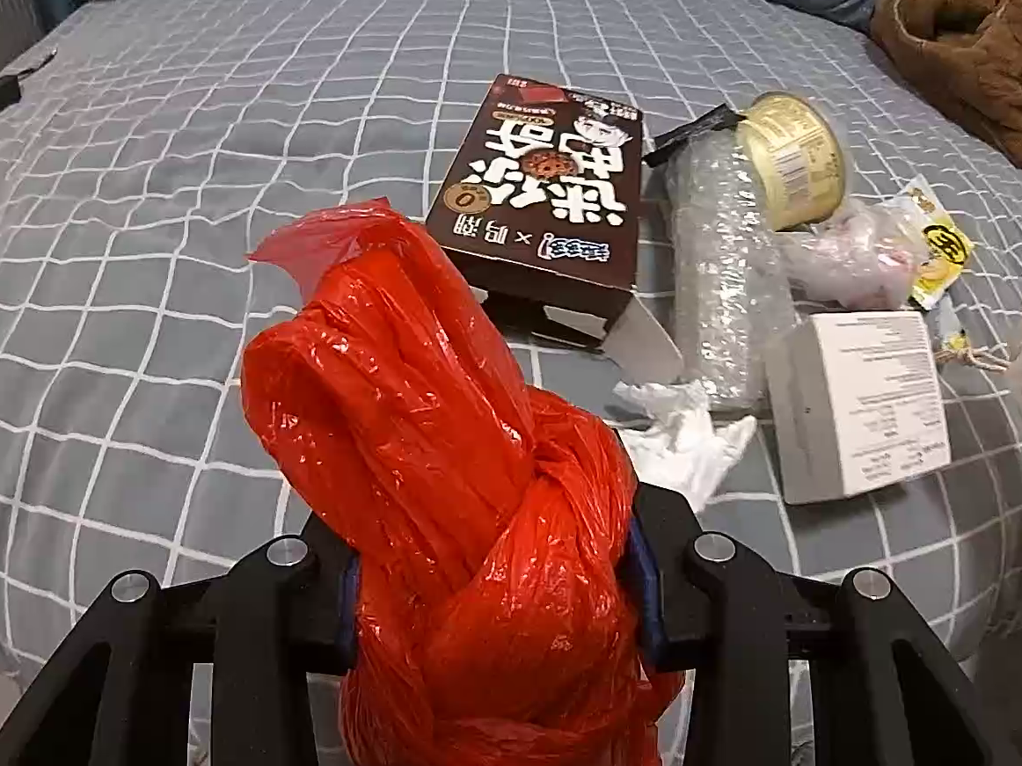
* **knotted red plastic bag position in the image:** (451, 492)
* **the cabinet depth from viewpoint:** Cabinet not found
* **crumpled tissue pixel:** (680, 431)
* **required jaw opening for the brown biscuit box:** 89 mm
